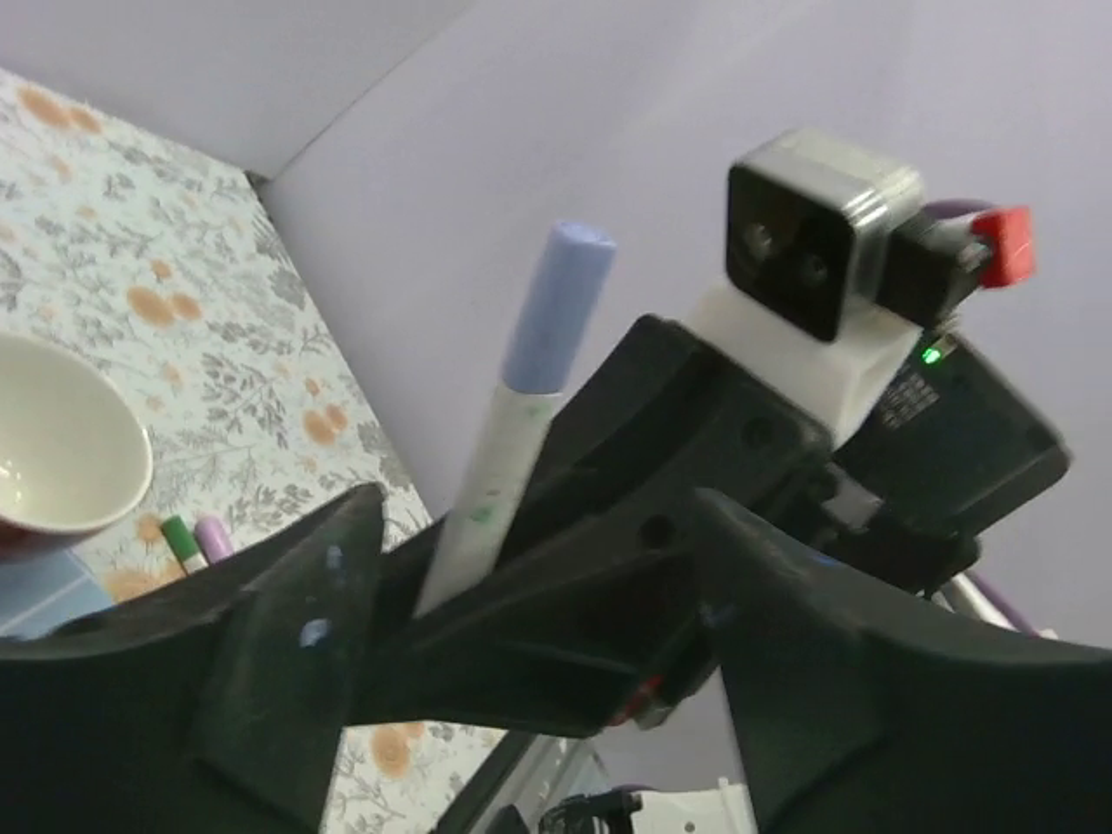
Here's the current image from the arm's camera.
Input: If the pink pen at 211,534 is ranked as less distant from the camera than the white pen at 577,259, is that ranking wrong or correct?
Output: wrong
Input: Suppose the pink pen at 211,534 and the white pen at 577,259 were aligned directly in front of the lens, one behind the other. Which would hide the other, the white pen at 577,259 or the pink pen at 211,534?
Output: the white pen
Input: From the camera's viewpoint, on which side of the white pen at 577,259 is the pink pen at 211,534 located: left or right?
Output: left
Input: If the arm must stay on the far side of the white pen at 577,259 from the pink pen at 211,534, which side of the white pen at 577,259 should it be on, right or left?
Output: right
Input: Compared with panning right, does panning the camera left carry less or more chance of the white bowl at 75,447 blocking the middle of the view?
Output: more
